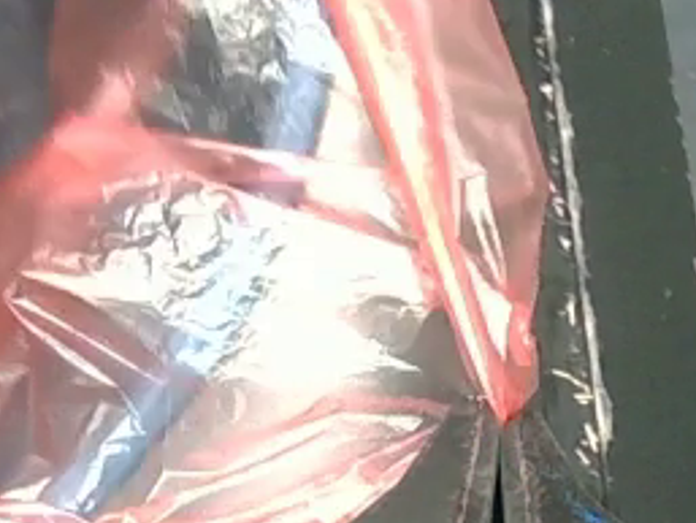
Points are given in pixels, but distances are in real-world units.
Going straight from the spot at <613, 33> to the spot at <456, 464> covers 0.397m.
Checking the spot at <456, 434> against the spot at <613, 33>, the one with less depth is the spot at <456, 434>.
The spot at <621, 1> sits 0.478m from the camera.
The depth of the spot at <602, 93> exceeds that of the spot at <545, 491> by 0.362m.
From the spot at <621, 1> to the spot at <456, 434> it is 0.395m.
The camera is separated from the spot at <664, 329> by 0.440m.
